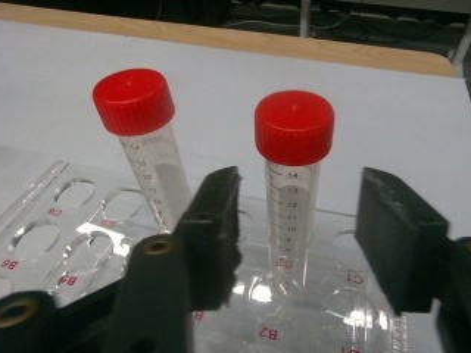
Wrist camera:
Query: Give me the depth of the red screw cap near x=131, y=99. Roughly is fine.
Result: roughly 3 in
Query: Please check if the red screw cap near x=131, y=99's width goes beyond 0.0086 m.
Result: yes
